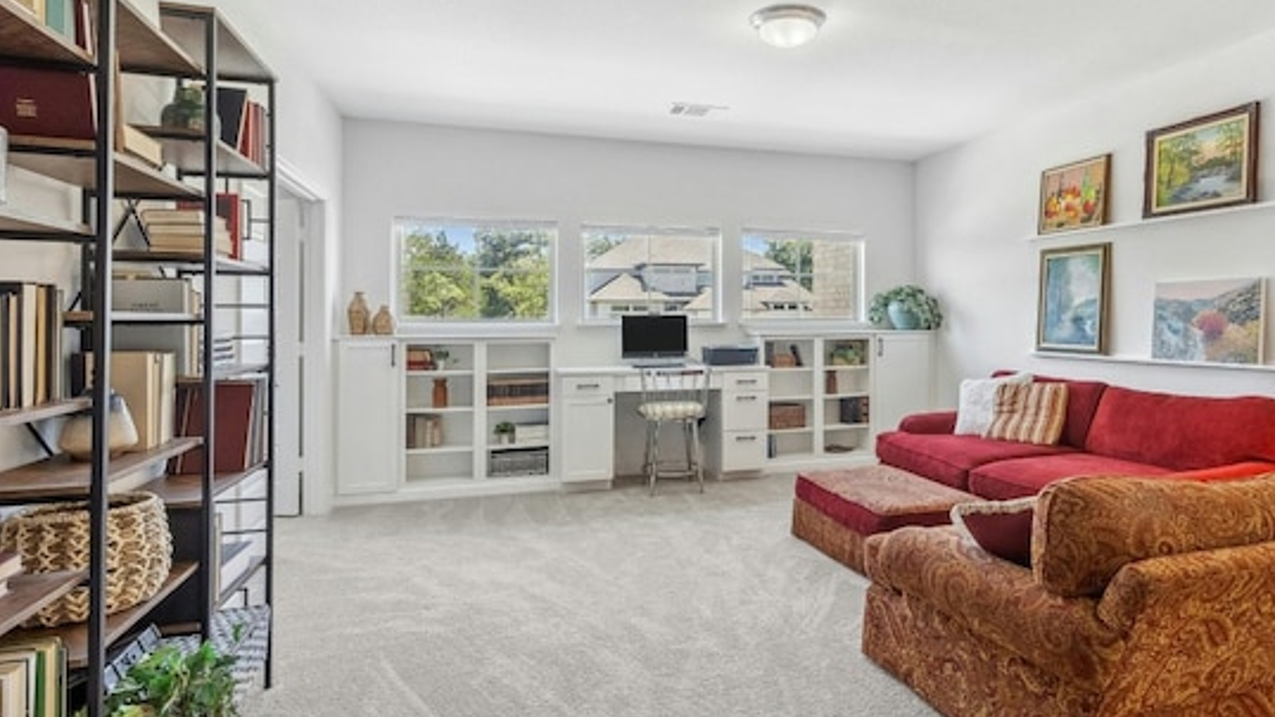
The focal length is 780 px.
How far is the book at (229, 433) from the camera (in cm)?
233.4
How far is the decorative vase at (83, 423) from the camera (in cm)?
177.1
